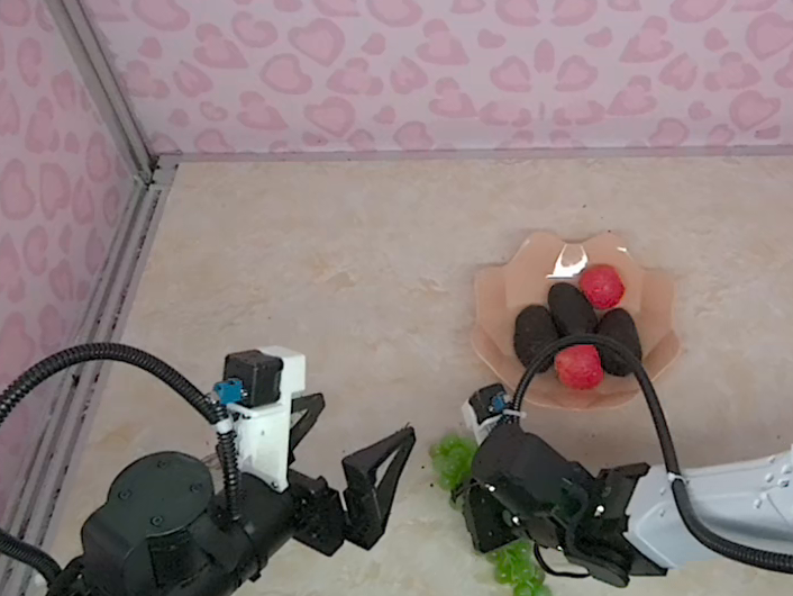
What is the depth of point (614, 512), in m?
0.66
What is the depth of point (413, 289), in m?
1.09
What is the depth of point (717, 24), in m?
1.10
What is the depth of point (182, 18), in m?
1.09
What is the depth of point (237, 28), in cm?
110.4
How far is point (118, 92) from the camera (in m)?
1.17
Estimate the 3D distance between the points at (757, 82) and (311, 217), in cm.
65.4
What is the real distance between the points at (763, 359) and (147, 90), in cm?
90.1
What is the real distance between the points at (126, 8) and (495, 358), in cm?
64.7
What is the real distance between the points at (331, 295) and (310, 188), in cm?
19.8
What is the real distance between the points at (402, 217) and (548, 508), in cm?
56.5
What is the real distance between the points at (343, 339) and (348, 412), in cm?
11.1
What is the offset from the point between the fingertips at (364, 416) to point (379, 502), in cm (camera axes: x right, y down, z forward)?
2.0, 4.8, -6.0
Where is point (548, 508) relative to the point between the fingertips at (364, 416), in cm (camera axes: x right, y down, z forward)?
14.7, 8.1, 2.6
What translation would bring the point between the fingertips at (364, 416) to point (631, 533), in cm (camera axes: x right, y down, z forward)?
20.7, 8.2, -2.9
